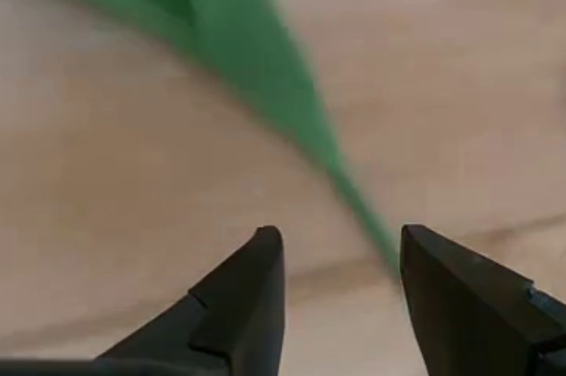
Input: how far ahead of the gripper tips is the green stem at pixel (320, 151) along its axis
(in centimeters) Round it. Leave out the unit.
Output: 4
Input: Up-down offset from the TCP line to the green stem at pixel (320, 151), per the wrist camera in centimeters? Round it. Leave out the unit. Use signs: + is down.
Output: -1
